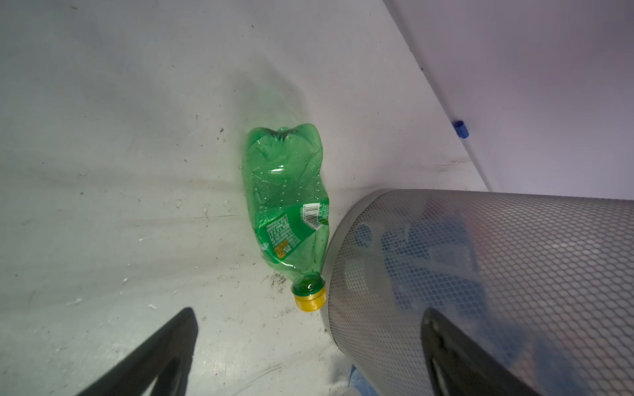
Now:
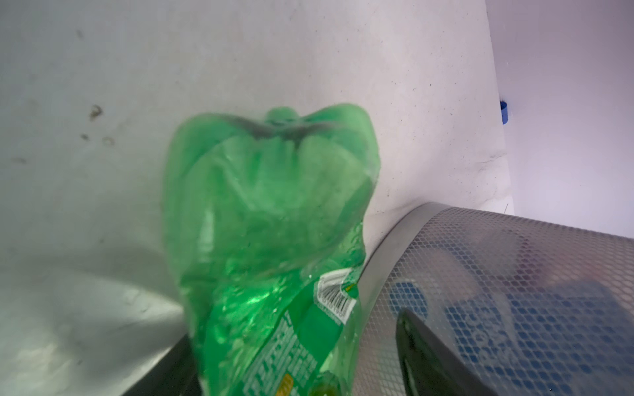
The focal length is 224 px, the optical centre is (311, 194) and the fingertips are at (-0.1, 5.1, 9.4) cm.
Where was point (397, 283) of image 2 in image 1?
[357, 226]
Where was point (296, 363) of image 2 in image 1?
[290, 238]
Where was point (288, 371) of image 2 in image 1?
[286, 239]
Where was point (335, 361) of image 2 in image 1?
[313, 245]
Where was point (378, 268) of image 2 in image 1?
[348, 221]
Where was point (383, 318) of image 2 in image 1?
[348, 245]
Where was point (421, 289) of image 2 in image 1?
[369, 228]
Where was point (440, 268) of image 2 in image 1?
[386, 219]
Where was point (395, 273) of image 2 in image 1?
[357, 221]
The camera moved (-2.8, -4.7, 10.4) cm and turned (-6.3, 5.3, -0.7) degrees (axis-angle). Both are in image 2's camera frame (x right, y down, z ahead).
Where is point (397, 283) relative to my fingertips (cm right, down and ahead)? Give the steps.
In image 1: (357, 226)
Lens distortion: small
With the camera's turn undone = (357, 226) rotated by (6.3, -5.3, 0.7) degrees = (335, 201)
Shift in y = 201 - 283 = -82 px
Pixels from centre = 201 - 194 = 7 px
Depth = (focal length * move down - pixels from centre * move ahead) / shift = (224 * (-4.7) - 7 * 10.4) / (-82) = (-1052.8 - 72.8) / (-82) = -1125.6 / (-82) = 13.7 cm
Right of the camera ≈ 5.3 cm
Down from the camera ≈ 5.1 cm
From the fingertips = (right, down, depth) - fingertips = (5.3, 5.1, 13.7) - (-0.1, 5.1, 9.4) = (5.4, 0.0, 4.3) cm
Between the fingers? no
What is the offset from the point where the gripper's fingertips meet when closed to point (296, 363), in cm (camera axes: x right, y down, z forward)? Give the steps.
In image 1: (290, 238)
Lens distortion: small
With the camera's turn undone = (290, 238) rotated by (6.3, -5.3, 0.7) degrees = (269, 213)
Shift in y = 213 - 363 = -150 px
Pixels from centre = 213 - 194 = 19 px
Depth = (focal length * move down - pixels from centre * move ahead) / shift = (224 * (-4.7) - 19 * 10.4) / (-150) = (-1052.8 - 197.6) / (-150) = -1250.4 / (-150) = 8.3 cm
Right of the camera ≈ -0.6 cm
Down from the camera ≈ 5.9 cm
From the fingertips = (right, down, depth) - fingertips = (-0.6, 5.9, 8.3) - (-0.1, 5.1, 9.4) = (-0.5, 0.8, -1.1) cm
Between the fingers? yes
